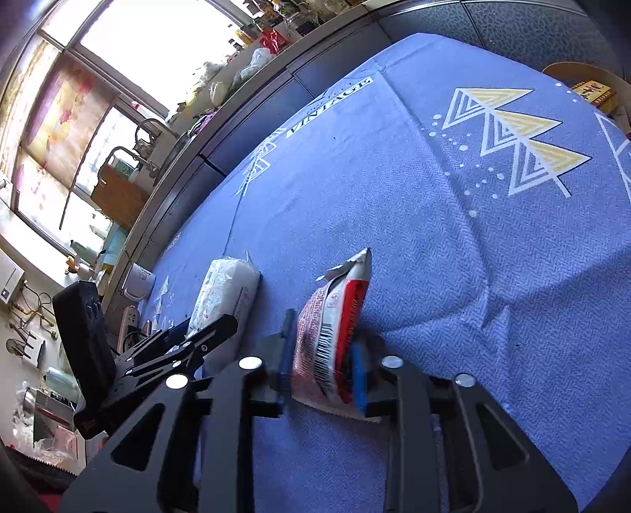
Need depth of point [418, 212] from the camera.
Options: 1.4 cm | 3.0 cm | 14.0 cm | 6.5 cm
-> 14.0 cm
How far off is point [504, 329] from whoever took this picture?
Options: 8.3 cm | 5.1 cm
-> 8.3 cm
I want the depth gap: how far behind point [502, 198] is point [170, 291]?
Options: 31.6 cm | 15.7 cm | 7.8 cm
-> 31.6 cm
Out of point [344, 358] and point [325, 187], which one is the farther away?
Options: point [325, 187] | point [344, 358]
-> point [325, 187]
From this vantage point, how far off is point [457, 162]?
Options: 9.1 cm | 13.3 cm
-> 13.3 cm
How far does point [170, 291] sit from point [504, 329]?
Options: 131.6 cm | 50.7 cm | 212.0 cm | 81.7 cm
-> 50.7 cm
